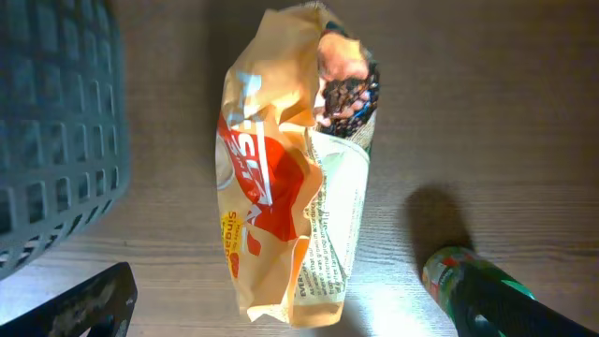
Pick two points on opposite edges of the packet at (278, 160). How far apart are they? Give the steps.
Actual span ~ 11.0 cm
Endpoints: (216, 152), (367, 173)
Span in the image = sqrt((367 - 216)**2 + (173 - 152)**2) = 152 px
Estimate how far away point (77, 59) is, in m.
0.212
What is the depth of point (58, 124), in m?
0.193
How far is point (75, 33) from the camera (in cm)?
21.1
